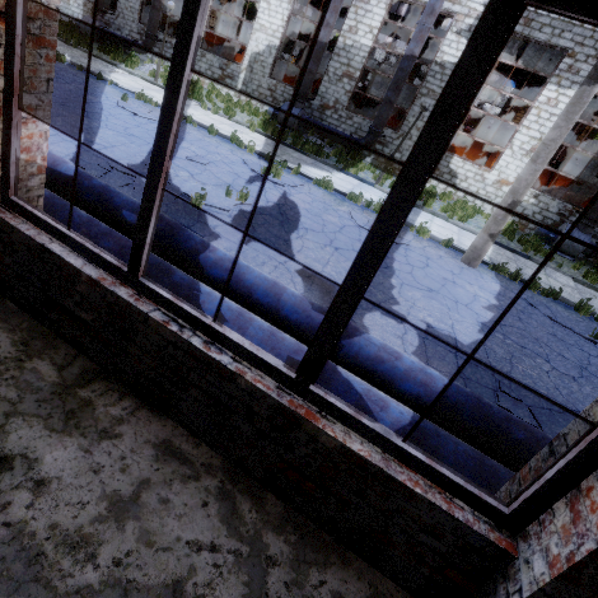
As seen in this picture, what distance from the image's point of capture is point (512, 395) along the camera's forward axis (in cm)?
725

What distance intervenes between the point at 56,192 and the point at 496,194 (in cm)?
1891

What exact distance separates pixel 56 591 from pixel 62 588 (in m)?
0.03

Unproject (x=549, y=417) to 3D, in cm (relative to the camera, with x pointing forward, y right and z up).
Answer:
(712, 391, -183)

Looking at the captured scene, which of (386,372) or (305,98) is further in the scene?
(305,98)

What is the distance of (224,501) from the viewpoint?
255 centimetres

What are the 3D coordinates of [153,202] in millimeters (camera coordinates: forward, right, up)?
(2320, -878, 581)

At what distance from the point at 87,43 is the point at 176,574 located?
79.3 feet

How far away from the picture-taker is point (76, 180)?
4.95 m

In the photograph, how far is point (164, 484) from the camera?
247 cm

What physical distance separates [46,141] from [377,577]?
3.74 meters

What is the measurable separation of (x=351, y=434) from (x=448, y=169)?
19.4 m

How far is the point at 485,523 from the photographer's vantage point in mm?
2317

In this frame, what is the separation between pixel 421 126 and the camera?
19.0 meters

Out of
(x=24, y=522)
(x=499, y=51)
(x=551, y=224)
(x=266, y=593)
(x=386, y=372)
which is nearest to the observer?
(x=24, y=522)

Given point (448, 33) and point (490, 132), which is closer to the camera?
point (448, 33)

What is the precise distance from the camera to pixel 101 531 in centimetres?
215

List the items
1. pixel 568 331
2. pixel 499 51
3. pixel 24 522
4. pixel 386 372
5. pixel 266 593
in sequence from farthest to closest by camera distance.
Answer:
pixel 499 51, pixel 568 331, pixel 386 372, pixel 266 593, pixel 24 522

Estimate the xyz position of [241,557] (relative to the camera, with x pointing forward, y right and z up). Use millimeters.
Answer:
(2354, -333, -1405)

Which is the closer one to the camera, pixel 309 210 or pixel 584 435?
pixel 584 435

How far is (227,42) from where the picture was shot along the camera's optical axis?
23.3 m

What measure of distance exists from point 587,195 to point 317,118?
528 inches

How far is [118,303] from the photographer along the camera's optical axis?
8.48 feet
